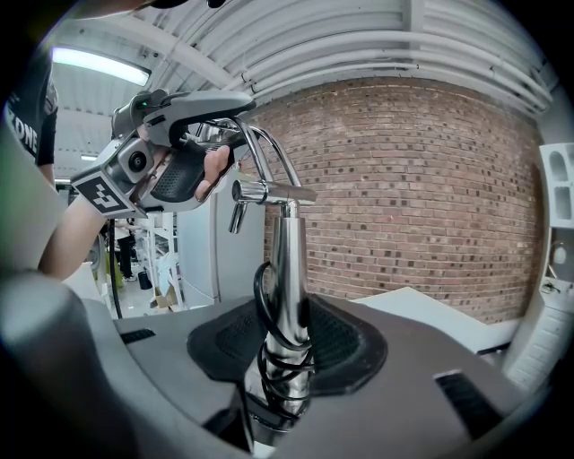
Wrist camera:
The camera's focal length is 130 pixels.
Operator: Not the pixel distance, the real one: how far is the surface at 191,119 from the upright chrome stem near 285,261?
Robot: roughly 15.5cm
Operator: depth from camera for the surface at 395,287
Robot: roughly 77.5cm
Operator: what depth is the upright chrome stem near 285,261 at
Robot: roughly 9.3cm
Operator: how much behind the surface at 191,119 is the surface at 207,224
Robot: roughly 60.7cm
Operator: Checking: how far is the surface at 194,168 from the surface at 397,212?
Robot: roughly 106.4cm
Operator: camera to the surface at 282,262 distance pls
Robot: roughly 9.4cm
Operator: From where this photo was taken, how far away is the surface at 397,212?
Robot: roughly 76.8cm
